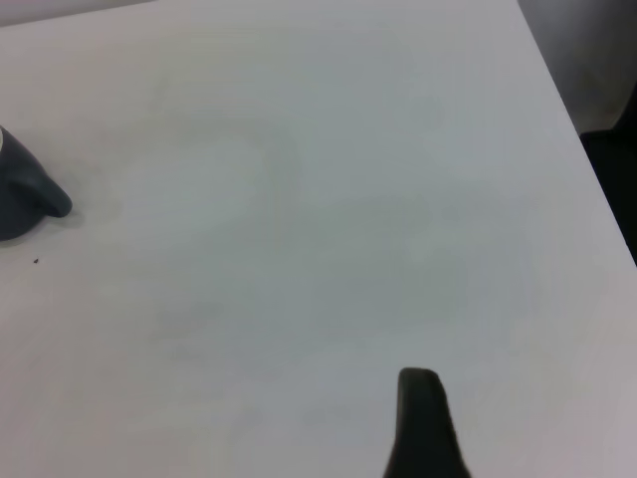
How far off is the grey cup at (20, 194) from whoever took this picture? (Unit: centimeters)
52.7 centimeters.
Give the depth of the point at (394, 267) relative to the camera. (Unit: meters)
0.514 meters.
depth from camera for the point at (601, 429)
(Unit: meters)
0.437 meters.
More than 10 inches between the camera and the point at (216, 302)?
Yes.
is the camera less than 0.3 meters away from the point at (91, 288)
No.
